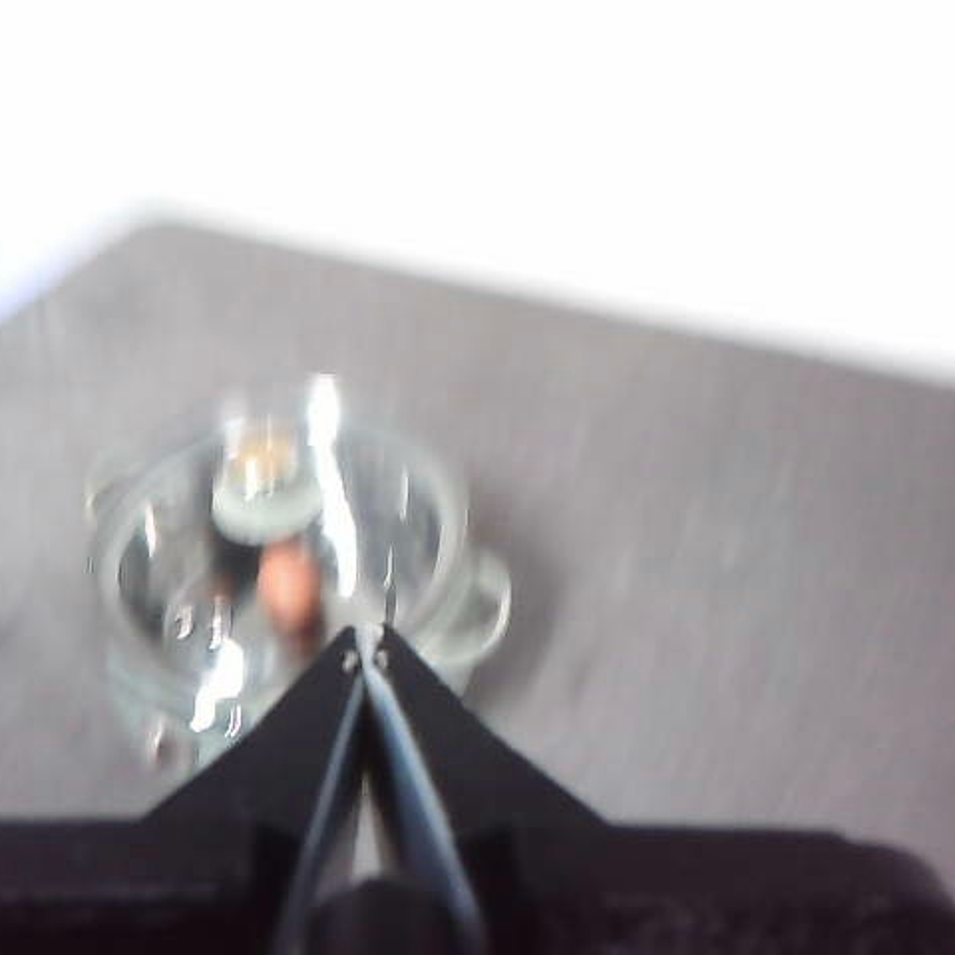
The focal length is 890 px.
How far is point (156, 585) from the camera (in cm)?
60.8
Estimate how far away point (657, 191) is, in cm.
81.8
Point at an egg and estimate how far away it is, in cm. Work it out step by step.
Pixel: (287, 585)
Endpoints: (257, 588), (319, 588)
Span in the image = 319 - 257 = 62 px
Physical span ≈ 4.0 cm
Depth = focal length · physical span / span in the image = 890 · 4.0 / 62 = 57.4 cm
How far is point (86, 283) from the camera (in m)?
1.03
